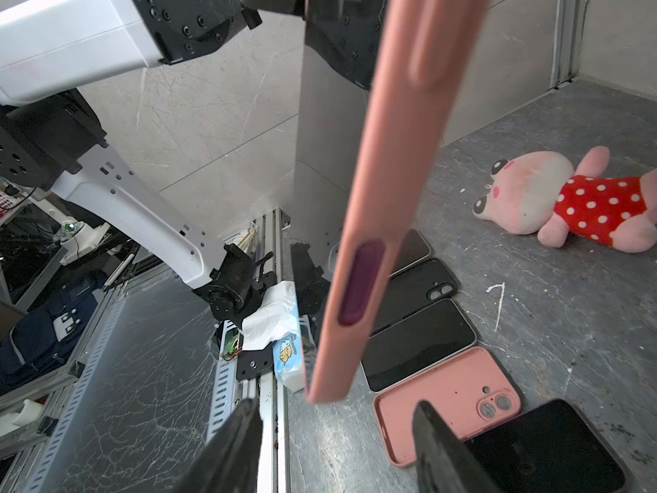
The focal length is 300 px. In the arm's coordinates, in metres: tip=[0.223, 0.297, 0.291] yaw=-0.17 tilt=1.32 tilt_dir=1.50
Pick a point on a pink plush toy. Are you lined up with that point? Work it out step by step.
Pink plush toy: pixel (546, 197)
Going straight down, the gripper lands: below the image
Gap right in the image ~ 0.208 m
Gap up in the image ~ 0.286 m
Image right, in the arm's axes = (cos(yaw), sin(yaw)) = (cos(-0.17), sin(-0.17)) = (0.986, -0.169)
Image up, in the arm's axes = (-sin(yaw), cos(yaw)) = (0.169, 0.986)
Move = gap right * image right + gap up * image up = 0.208 * (0.986, -0.169) + 0.286 * (0.169, 0.986) = (0.253, 0.247) m
New position = tip + move = (0.223, 0.297) + (0.253, 0.247) = (0.476, 0.544) m
Length of the move = sqrt(0.253**2 + 0.247**2) = 0.354 m
Lined up (within 0.02 m)? 0.354 >= 0.02, so no
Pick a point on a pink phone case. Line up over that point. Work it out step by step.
Pink phone case: pixel (452, 385)
Going straight down, the gripper lands: below the image
Gap right in the image ~ 0.036 m
Gap up in the image ~ 0.117 m
Image right, in the arm's axes = (cos(yaw), sin(yaw)) = (cos(-0.17), sin(-0.17)) = (0.986, -0.169)
Image up, in the arm's axes = (-sin(yaw), cos(yaw)) = (0.169, 0.986)
Move = gap right * image right + gap up * image up = 0.036 * (0.986, -0.169) + 0.117 * (0.169, 0.986) = (0.055, 0.109) m
New position = tip + move = (0.223, 0.297) + (0.055, 0.109) = (0.278, 0.406) m
Length of the move = sqrt(0.055**2 + 0.109**2) = 0.122 m
Already lined up (within 0.02 m)? 0.122 >= 0.02, so no
